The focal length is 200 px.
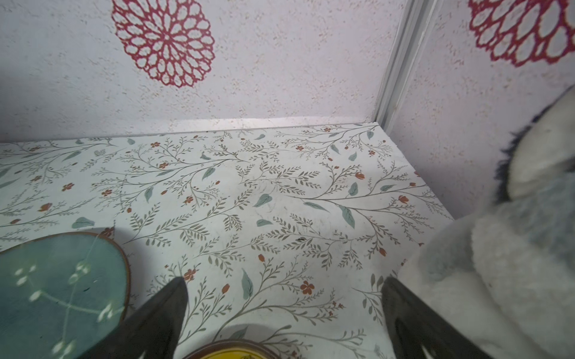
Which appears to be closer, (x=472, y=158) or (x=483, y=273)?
(x=483, y=273)

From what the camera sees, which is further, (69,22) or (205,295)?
(69,22)

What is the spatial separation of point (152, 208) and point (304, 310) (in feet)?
0.861

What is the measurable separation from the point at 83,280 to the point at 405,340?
12.46 inches

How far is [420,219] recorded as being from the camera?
0.992 feet

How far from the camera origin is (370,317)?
0.216 metres

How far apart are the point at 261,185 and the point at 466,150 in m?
0.339

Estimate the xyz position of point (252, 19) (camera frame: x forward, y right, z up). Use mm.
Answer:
(384, -62, 279)

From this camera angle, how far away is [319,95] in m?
0.495

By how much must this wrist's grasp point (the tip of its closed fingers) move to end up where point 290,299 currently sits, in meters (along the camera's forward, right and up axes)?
(0.132, 0.006, -0.080)

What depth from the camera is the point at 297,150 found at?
1.374 feet

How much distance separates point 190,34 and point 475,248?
49.5 centimetres

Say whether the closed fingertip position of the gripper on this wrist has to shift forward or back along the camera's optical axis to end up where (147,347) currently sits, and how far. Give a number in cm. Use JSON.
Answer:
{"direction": "back", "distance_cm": 2.3}

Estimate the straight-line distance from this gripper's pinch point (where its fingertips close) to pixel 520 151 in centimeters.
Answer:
13.5

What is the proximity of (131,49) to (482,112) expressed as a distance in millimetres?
612

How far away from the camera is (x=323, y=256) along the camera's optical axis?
26.4cm

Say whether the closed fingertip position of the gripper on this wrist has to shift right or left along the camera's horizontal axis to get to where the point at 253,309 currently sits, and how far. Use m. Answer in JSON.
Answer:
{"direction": "left", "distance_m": 0.035}

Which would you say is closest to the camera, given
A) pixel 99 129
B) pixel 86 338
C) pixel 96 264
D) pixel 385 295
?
pixel 385 295

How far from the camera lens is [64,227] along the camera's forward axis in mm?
287

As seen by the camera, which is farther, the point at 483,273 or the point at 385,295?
the point at 483,273

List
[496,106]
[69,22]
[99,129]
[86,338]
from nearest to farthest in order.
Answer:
[86,338] → [496,106] → [69,22] → [99,129]

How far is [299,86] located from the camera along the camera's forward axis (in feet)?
1.558

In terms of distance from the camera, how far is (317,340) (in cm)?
20.1

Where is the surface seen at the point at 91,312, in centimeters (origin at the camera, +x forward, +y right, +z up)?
(20.6, -19.9, -13.1)

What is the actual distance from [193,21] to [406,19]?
0.416 m

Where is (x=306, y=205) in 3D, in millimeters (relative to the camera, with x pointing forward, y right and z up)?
(322, 35, -44)

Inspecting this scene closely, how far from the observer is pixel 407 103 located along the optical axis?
449 mm
